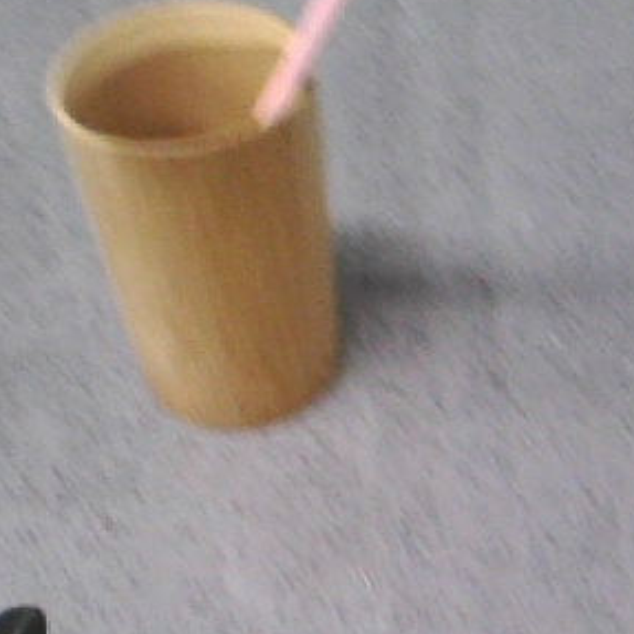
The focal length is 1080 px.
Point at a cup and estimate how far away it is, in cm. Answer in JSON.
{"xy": [208, 208], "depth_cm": 32.5}
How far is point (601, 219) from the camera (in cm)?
48.9
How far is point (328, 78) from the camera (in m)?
0.568
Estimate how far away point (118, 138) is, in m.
0.368
